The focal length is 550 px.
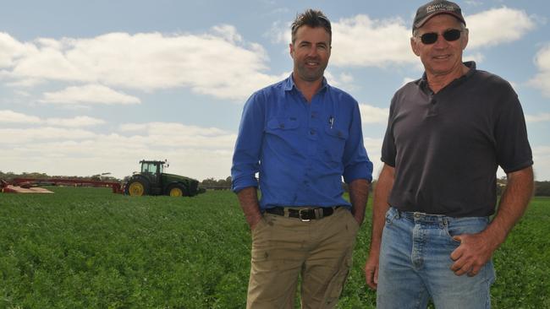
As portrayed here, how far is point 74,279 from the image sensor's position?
787cm

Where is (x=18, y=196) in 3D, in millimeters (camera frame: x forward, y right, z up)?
(26047, -12177, -1986)

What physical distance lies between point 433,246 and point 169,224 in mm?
13663

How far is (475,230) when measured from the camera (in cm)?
254

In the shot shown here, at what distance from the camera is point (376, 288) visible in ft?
9.72

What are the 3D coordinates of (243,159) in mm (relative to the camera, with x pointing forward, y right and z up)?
(3699, -214, -31)

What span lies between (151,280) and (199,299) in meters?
1.33

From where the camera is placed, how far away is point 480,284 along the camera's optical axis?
2.54 m

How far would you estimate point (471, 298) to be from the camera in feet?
8.27

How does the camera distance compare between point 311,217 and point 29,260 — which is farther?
point 29,260

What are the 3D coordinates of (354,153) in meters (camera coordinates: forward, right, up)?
(3.93, 0.57, 0.01)

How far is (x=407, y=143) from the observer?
2.72 meters

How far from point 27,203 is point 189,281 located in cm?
1587

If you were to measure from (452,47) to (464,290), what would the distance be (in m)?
1.17

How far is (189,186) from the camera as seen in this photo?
32.2 metres

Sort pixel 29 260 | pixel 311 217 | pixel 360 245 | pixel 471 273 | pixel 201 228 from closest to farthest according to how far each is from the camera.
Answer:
pixel 471 273 → pixel 311 217 → pixel 29 260 → pixel 360 245 → pixel 201 228

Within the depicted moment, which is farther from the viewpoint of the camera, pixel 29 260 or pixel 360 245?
pixel 360 245

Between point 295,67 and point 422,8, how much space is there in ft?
3.57

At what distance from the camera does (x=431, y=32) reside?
107 inches

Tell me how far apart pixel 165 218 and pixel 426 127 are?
1538 cm

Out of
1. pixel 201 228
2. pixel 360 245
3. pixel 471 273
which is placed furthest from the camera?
pixel 201 228

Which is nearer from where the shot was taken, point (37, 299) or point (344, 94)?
point (344, 94)

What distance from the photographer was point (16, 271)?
8.38 metres
